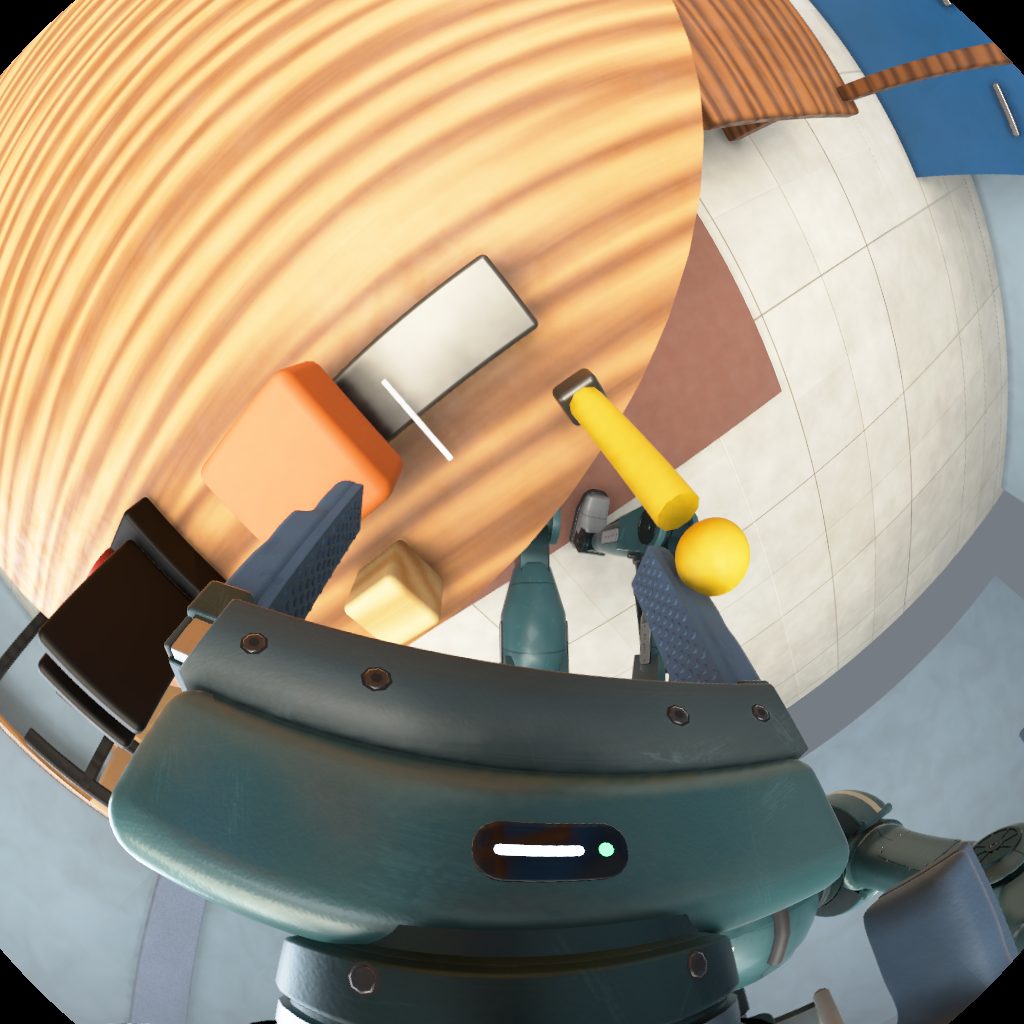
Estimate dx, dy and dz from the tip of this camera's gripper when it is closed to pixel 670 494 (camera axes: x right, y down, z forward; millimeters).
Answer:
(61, -16, -10)

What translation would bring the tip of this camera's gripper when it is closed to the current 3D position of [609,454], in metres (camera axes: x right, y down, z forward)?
(0.046, -0.035, 0.024)

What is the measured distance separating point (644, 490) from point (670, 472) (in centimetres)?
1.3

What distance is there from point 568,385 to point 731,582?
0.438ft

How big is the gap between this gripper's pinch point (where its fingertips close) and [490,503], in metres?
0.18

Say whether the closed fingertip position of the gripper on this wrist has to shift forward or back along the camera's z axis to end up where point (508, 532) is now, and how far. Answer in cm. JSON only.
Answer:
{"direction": "forward", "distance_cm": 19.5}

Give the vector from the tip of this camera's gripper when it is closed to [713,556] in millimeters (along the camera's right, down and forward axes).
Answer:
(67, 4, -35)

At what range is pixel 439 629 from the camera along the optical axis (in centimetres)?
141.2

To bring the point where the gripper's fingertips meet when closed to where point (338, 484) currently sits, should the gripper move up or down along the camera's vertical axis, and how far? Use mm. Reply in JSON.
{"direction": "up", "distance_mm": 20}

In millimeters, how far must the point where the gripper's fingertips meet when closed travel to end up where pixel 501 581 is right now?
1191

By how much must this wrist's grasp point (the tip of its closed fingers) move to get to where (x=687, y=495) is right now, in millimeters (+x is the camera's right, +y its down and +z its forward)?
(68, -16, -10)

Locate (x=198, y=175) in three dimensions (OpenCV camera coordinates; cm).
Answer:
(-25.5, -27.4, 17.5)

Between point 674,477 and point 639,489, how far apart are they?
0.01 meters

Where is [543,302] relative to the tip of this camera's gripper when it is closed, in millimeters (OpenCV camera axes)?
(25, -160, 111)

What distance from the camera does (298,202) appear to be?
0.681 feet

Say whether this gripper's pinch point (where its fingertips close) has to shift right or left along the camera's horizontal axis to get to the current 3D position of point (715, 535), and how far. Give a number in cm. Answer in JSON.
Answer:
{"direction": "right", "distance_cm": 6.8}

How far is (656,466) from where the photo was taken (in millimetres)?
152

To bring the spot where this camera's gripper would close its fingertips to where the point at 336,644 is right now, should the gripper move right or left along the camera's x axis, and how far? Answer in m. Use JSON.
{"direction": "left", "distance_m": 0.026}

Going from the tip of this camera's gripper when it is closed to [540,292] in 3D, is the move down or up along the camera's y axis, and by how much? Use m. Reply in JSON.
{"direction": "up", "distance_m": 0.166}

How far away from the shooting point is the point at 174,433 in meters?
0.27
